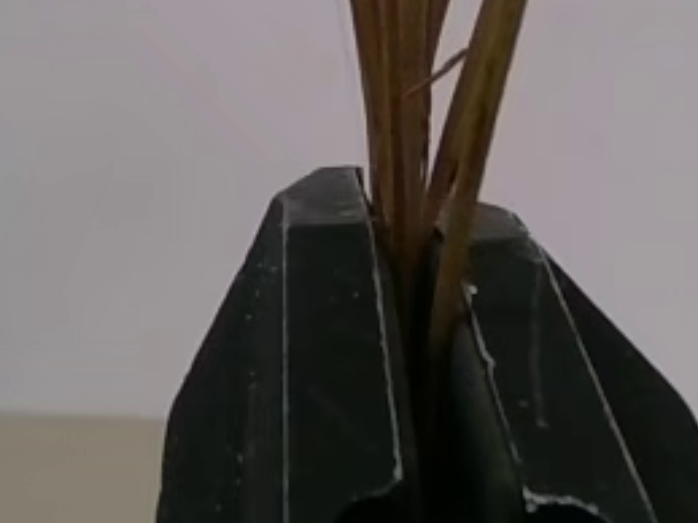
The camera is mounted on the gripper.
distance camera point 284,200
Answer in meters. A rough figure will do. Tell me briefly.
In camera coordinates, point 284,200 has a depth of 0.08 m.

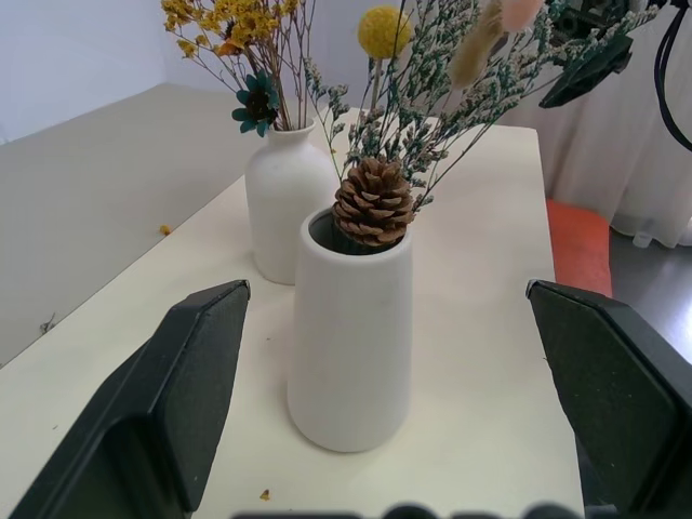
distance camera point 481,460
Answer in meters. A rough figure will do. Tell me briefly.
In camera coordinates, point 481,460 has a depth of 0.26 m.

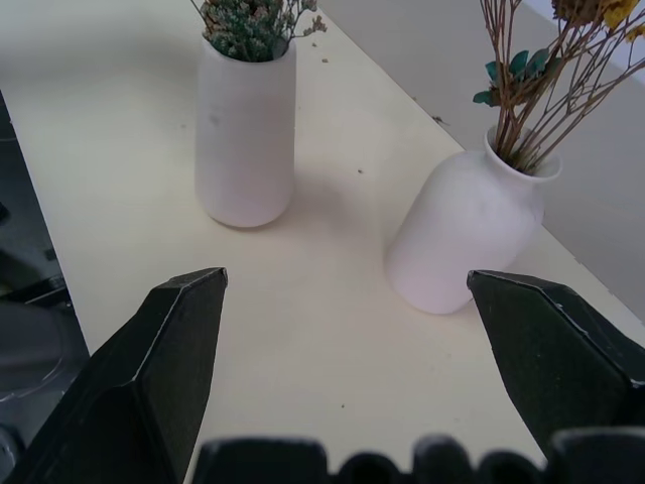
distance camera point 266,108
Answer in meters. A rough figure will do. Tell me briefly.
In camera coordinates, point 266,108 has a depth of 0.24 m.

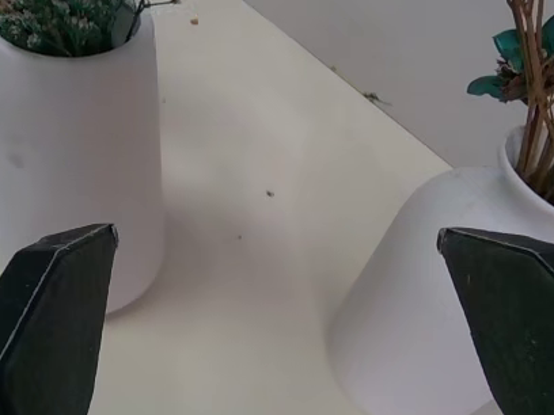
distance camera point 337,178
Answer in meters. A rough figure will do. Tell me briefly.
In camera coordinates, point 337,178 has a depth of 0.37 m.

